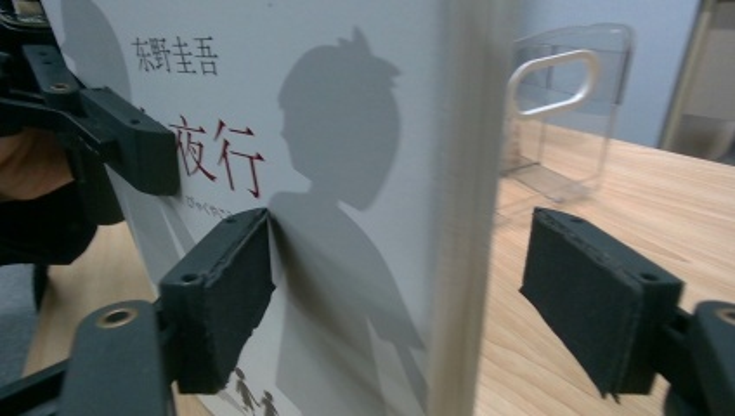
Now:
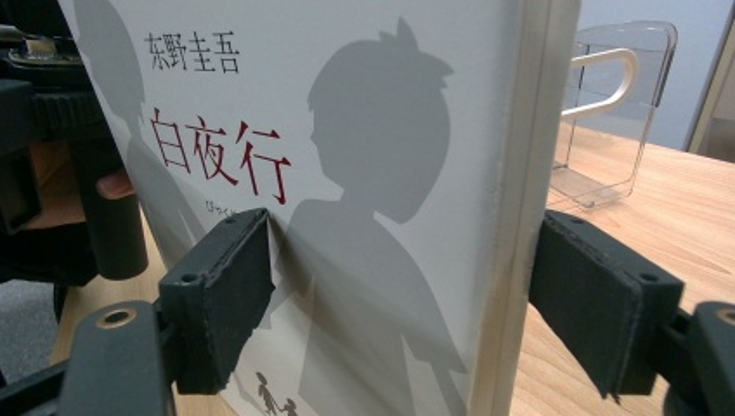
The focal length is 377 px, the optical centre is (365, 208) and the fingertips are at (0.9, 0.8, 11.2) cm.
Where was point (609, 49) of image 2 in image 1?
[570, 50]
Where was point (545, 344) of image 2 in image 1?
[516, 336]
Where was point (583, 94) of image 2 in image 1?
[552, 93]
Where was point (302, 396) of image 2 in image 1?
[279, 387]
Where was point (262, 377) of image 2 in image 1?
[240, 371]
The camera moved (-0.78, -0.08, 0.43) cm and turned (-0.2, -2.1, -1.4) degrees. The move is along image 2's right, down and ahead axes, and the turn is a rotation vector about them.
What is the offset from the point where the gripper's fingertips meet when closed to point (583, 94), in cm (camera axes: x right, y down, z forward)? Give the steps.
Match in image 1: (552, 93)
Lens distortion: small, but there's too little parallax to triangulate reliably
Depth ~ 29.2 cm
Right of the camera = (x - centre x) * depth / focal length = (583 - 365) * 29.2 / 377 = 16.9 cm
Down from the camera = (y - centre y) * depth / focal length = (94 - 208) * 29.2 / 377 = -8.8 cm
Offset = (right, down, depth) - fingertips = (16.9, -8.8, 29.2) - (0.9, 0.8, 11.2) = (16.0, -9.6, 18.0) cm
Would the fingertips close on that exact spot? no
